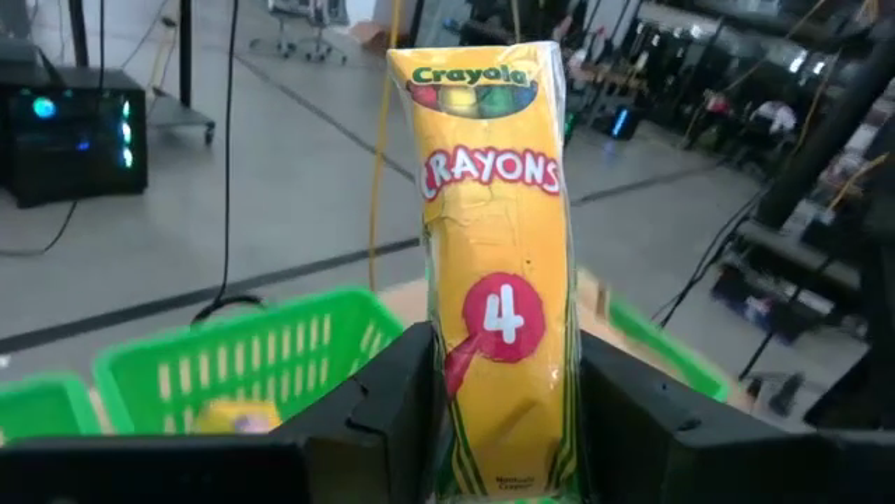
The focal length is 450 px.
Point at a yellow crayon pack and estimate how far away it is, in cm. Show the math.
Location: (483, 93)
Opposite edges: (430, 276), (572, 266)
Size in the image = sqrt((572 - 430)**2 + (276 - 266)**2) = 142 px
Physical size ~ 2.6 cm
Depth = focal length * physical size / size in the image = 450 * 2.6 / 142 = 8.2 cm
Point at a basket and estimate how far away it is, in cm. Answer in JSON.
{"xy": [277, 354], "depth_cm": 20.8}
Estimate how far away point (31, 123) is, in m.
1.584
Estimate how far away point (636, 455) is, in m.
0.065
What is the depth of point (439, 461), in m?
0.080
